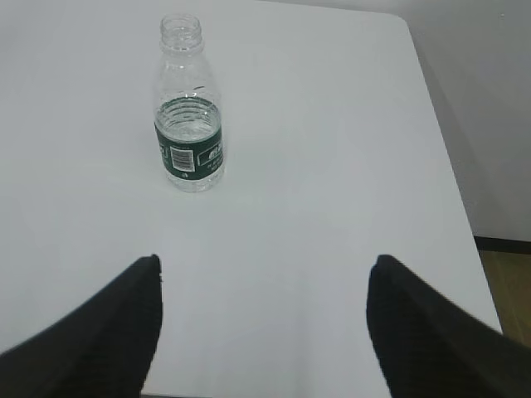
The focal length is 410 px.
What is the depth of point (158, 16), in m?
0.614
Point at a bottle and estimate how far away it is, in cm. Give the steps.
Pixel: (187, 95)
Edge pixels: (154, 105), (219, 100)
Span in pixels = sqrt((219 - 154)^2 + (105 - 100)^2) = 65 px
Real span ≈ 5.6 cm
Distance from the camera = focal length * real span / span in pixels = 410 * 5.6 / 65 = 35.3 cm
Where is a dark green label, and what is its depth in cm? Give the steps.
Pixel: (188, 161)
Edge pixels: (161, 152), (222, 154)
Span in pixels = sqrt((222 - 161)^2 + (154 - 152)^2) = 61 px
Real span ≈ 5.7 cm
Distance from the camera = focal length * real span / span in pixels = 410 * 5.7 / 61 = 38.3 cm
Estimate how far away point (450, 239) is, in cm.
41.2
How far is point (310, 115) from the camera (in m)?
0.510
